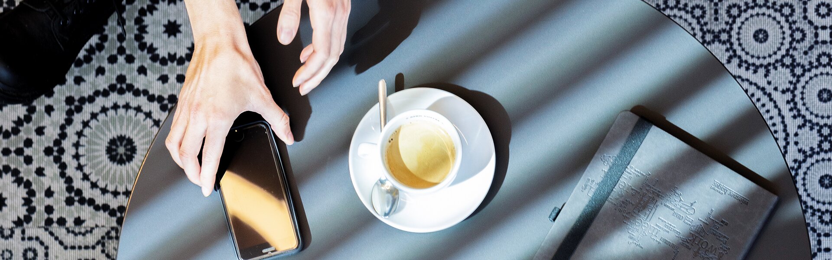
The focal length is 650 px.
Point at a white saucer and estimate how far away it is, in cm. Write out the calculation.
Pixel: (446, 197)
Endpoints: (369, 109), (478, 206)
Size in pixels = √((478 - 369)² + (206 - 109)²) = 146 px
Actual size ≈ 14.8 cm
Depth = focal length × actual size / size in pixels = 650 × 14.8 / 146 = 65.9 cm
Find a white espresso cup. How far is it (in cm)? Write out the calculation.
Pixel: (398, 123)
Endpoints: (358, 149), (462, 147)
Size in pixels = √((462 - 358)² + (149 - 147)²) = 104 px
Actual size ≈ 10.1 cm
Depth = focal length × actual size / size in pixels = 650 × 10.1 / 104 = 63.1 cm
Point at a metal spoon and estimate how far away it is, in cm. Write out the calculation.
Pixel: (382, 186)
Endpoints: (382, 79), (385, 217)
Size in pixels = √((385 - 382)² + (217 - 79)²) = 138 px
Actual size ≈ 13.9 cm
Depth = focal length × actual size / size in pixels = 650 × 13.9 / 138 = 65.5 cm
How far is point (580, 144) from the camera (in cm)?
67.2
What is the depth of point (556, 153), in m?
0.671
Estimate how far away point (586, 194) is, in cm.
65.7
